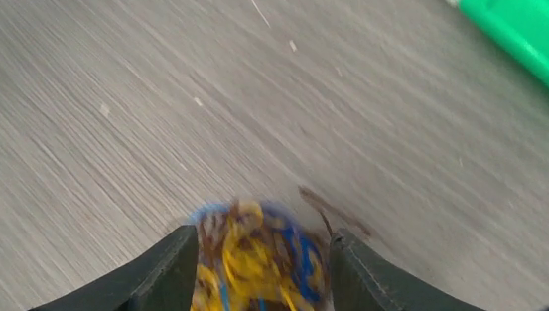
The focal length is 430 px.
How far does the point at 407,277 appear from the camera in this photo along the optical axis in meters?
0.10

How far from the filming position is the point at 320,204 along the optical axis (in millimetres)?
258

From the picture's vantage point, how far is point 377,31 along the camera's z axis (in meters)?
0.28

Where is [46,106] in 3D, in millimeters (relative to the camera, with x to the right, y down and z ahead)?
(-167, -35, 314)

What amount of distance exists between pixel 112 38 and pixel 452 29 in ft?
0.77

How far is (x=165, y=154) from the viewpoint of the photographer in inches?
11.24

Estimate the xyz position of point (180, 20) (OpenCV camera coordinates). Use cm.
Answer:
(-6.8, -9.6, 31.3)

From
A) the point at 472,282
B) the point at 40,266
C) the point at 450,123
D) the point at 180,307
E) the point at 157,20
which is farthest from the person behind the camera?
the point at 157,20

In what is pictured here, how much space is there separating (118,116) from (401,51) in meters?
0.19

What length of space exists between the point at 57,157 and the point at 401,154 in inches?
9.18

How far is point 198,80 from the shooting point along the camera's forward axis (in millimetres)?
297

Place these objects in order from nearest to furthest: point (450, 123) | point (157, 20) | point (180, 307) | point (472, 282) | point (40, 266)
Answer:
point (180, 307), point (472, 282), point (450, 123), point (40, 266), point (157, 20)

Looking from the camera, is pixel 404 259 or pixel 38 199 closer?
pixel 404 259

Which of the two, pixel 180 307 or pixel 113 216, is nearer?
pixel 180 307

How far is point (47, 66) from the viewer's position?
0.32 meters

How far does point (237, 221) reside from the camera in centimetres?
24.4

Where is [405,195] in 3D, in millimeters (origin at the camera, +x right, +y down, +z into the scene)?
(76, 23, 251)

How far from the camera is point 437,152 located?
25.4 centimetres

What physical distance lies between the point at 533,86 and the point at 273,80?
0.512ft

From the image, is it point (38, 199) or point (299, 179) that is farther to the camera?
point (38, 199)

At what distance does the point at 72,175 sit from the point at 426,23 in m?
0.26

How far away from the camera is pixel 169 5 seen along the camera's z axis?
0.32m

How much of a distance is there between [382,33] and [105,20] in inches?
7.94
